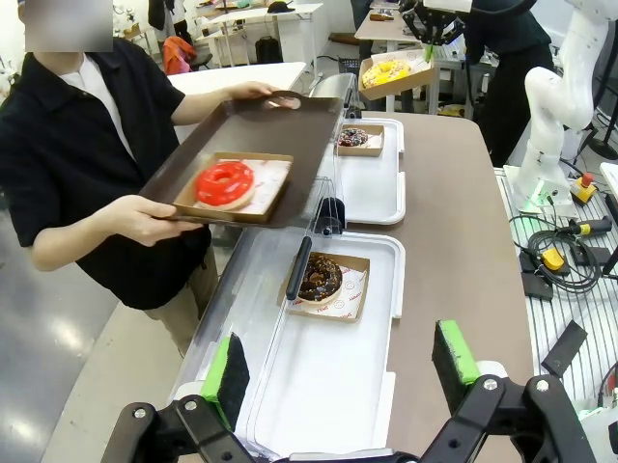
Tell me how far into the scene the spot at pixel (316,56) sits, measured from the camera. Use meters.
3.396 meters
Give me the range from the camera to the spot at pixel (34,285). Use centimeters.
188.0 centimeters
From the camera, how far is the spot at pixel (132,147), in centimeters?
57.1 centimeters
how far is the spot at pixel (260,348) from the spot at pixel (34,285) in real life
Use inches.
88.6 inches
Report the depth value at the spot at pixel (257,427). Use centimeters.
45.5 centimeters
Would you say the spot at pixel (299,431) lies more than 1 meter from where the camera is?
no
